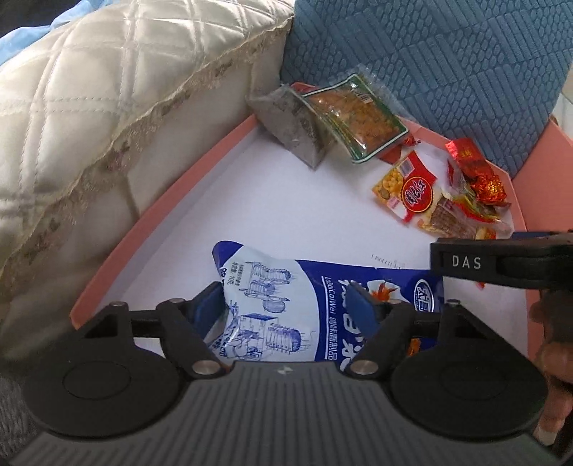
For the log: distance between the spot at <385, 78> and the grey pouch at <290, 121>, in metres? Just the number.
0.136

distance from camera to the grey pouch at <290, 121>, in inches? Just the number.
9.2

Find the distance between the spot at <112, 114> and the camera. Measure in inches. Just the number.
4.0

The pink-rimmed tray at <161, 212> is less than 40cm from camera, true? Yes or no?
Yes.

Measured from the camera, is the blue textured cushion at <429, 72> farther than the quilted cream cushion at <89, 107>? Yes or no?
Yes.

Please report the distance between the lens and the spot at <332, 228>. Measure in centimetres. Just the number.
20.8

